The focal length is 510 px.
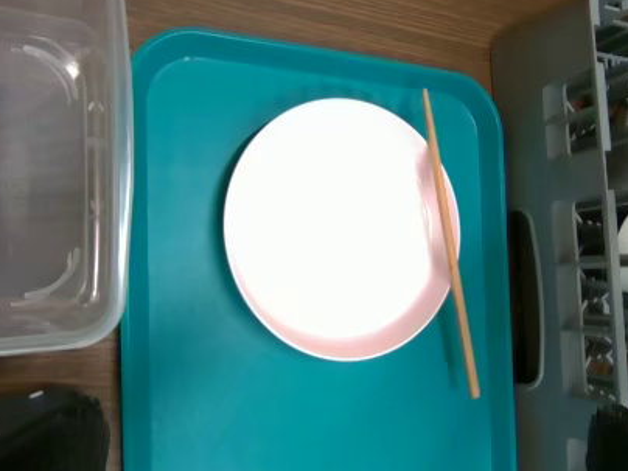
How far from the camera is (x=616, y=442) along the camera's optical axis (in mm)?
82

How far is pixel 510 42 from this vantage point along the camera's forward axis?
0.435 meters

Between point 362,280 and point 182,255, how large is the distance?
13.1 cm

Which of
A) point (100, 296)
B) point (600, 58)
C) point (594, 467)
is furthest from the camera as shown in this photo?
point (600, 58)

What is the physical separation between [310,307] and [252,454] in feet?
0.349

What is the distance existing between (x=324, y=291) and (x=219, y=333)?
7.8 cm

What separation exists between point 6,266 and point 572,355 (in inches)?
15.62

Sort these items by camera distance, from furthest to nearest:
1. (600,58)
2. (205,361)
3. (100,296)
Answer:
(600,58) > (205,361) > (100,296)

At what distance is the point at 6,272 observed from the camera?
0.973 ft

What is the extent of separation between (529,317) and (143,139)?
1.088 ft

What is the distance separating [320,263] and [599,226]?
0.214 meters

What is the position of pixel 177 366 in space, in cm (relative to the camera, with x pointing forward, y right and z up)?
(32.8, -8.6, -8.4)

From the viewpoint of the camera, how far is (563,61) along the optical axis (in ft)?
1.266

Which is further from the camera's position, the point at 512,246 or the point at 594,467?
the point at 512,246

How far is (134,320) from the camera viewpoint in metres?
0.313

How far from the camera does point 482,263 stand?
428mm

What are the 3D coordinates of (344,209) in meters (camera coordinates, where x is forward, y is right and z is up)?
(0.377, 0.023, 0.020)

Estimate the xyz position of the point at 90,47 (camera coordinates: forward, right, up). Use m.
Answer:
(0.317, -0.135, 0.114)

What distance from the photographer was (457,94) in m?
0.426

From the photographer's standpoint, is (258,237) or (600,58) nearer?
(258,237)

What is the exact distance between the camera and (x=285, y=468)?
0.348m

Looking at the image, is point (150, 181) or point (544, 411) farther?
point (544, 411)

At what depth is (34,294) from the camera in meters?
0.301
